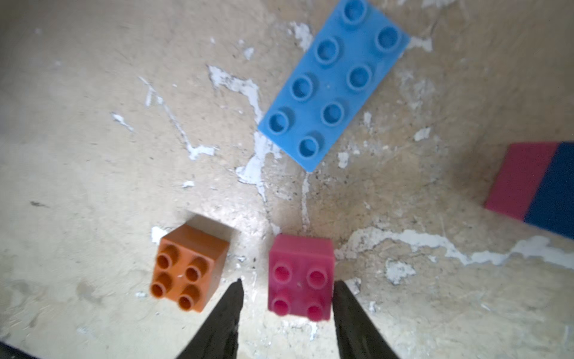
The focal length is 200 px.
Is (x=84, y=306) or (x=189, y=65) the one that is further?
(x=84, y=306)

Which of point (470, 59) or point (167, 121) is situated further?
point (167, 121)

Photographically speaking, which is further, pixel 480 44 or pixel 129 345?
pixel 129 345

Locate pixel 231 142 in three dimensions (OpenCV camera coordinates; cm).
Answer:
(-3.1, -1.9, 11.4)

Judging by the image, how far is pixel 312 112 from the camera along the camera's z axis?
0.288 feet

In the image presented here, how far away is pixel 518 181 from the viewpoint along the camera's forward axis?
3.45 inches

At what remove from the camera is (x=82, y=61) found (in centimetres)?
11.9

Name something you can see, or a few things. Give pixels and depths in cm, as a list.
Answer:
- light-blue brick (332, 84): 8.5 cm
- orange brick (189, 267): 10.3 cm

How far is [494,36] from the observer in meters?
0.09

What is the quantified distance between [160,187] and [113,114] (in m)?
0.05

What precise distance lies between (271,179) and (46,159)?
0.15 m

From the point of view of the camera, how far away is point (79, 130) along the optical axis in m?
0.12

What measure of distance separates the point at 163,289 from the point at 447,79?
170 mm

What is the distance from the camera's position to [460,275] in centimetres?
10.7

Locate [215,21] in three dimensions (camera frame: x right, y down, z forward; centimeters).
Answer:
(-3.7, -7.7, 10.6)

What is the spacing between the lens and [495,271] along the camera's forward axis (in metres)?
0.10

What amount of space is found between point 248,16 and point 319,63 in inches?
2.00

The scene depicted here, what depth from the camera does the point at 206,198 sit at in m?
0.12
